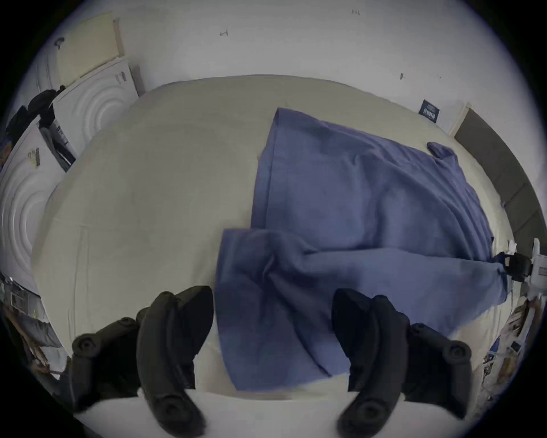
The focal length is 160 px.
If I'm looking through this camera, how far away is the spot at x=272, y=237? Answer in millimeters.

149 mm

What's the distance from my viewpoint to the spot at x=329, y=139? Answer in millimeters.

228 mm

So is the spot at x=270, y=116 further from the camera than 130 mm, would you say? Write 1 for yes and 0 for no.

1

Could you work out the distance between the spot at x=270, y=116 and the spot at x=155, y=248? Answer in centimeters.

29.5 cm

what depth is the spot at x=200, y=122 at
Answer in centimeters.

26.5 cm

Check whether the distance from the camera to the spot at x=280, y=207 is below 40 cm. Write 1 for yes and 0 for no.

1

